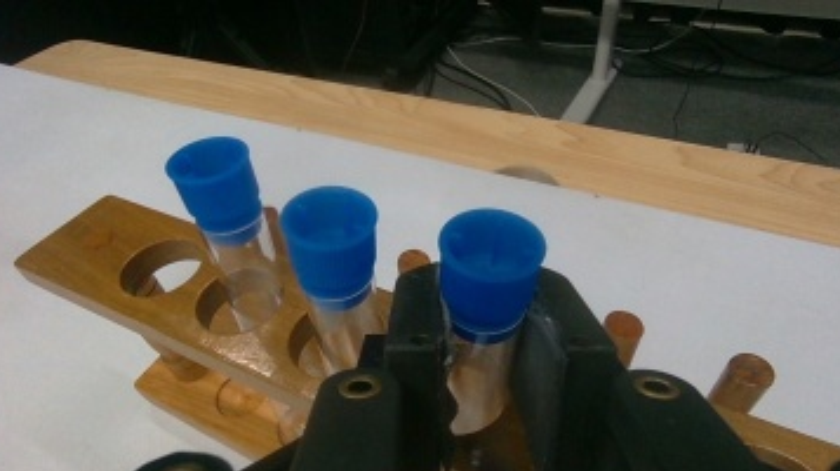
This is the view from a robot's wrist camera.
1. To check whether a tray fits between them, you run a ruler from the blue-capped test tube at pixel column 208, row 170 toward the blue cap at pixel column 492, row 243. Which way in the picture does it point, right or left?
right
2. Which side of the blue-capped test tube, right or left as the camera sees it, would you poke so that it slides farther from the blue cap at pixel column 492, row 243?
right
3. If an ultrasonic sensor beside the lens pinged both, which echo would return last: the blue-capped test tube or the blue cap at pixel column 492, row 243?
the blue-capped test tube
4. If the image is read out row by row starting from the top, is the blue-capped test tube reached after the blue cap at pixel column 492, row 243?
no
